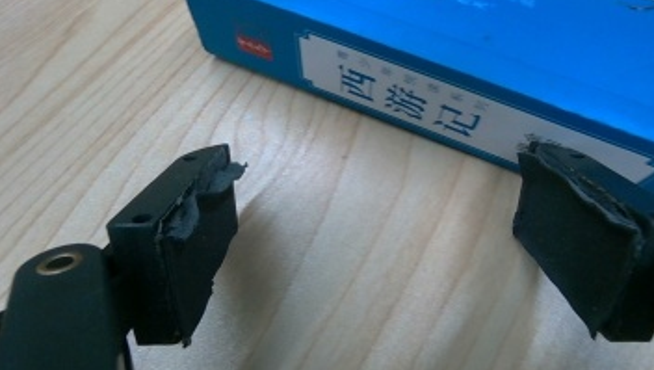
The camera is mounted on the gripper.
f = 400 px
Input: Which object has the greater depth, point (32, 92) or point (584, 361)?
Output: point (32, 92)
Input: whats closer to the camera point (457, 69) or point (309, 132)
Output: point (457, 69)
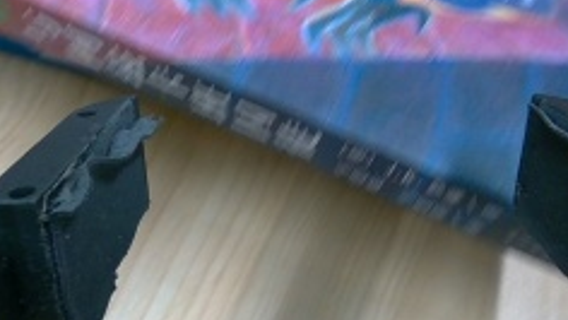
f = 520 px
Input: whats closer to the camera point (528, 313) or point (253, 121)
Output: point (253, 121)
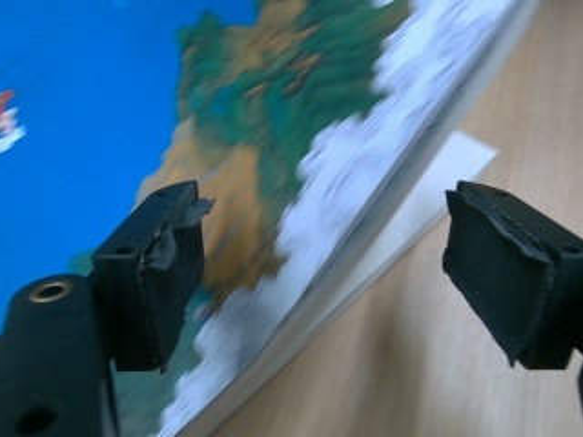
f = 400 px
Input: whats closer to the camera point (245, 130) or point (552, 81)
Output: point (245, 130)
